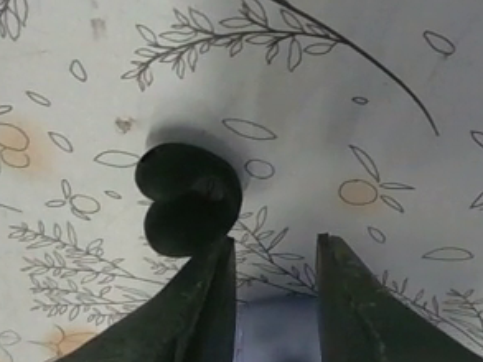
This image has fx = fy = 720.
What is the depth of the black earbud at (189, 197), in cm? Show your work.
True span ≈ 1.9 cm
Edges: (153, 204), (239, 189)
Apparent span = √((239 - 153)² + (204 - 189)²) = 87 px
Distance = focal length × true span / apparent span = 720 × 1.9 / 87 = 15.7 cm
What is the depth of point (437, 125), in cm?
14.4
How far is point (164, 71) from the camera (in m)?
0.142
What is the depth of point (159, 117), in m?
0.150
